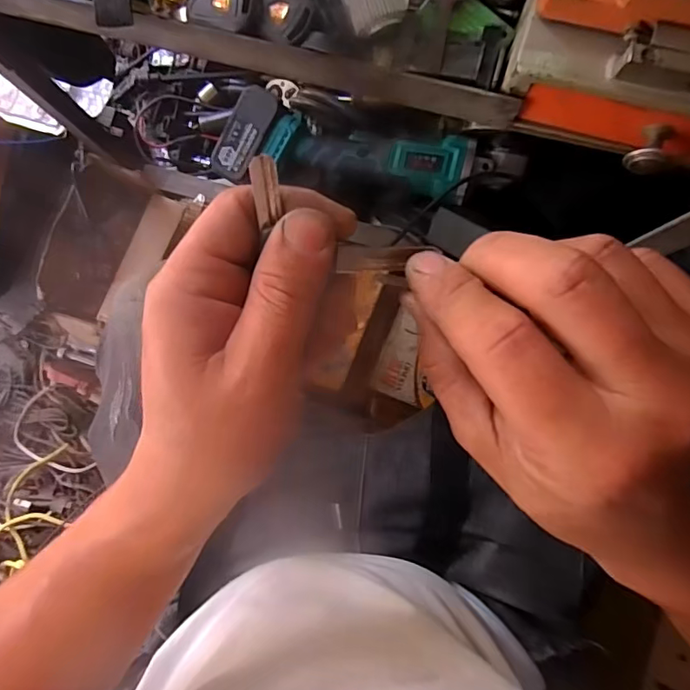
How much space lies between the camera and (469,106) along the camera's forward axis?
275mm

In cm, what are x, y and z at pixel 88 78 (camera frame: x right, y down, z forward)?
(-24.1, -25.0, 44.1)

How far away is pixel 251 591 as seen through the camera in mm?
386

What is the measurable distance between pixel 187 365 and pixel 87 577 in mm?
115

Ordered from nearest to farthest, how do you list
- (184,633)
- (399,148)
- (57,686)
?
(57,686)
(184,633)
(399,148)

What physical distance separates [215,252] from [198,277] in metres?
0.011

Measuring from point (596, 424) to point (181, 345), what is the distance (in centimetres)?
11.8

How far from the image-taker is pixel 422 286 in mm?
164

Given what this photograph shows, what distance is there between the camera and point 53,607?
210mm

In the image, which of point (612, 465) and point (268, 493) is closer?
point (612, 465)

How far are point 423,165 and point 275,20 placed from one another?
33.3 cm

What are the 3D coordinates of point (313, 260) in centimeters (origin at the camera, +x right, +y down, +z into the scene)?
(-1.1, -2.8, 16.3)

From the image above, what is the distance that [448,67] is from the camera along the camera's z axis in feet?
0.872

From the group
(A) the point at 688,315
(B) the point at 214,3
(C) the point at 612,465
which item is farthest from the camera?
(B) the point at 214,3

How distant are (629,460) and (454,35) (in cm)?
23.0

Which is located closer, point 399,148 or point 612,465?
point 612,465

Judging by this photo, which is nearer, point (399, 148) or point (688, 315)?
point (688, 315)

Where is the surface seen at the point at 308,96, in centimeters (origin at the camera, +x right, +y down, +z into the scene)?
(-4.7, -31.4, 62.0)

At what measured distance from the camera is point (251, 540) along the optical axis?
425mm

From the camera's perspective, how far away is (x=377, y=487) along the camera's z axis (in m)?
0.441

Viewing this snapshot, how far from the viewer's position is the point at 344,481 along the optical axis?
0.442 meters

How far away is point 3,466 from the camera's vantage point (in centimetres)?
79.2

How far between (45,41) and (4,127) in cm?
18.9
